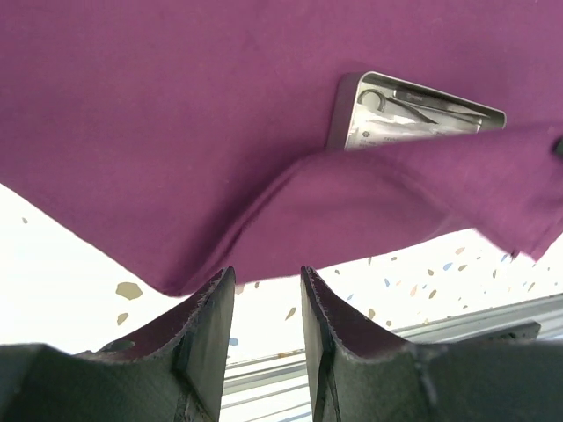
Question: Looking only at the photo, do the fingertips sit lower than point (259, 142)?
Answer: Yes.

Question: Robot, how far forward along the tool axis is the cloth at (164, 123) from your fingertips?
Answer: Close to 0.13 meters.

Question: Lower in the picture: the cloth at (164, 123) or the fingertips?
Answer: The fingertips are lower in the picture.

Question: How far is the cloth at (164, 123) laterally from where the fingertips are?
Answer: 0.08 meters left, more or less.

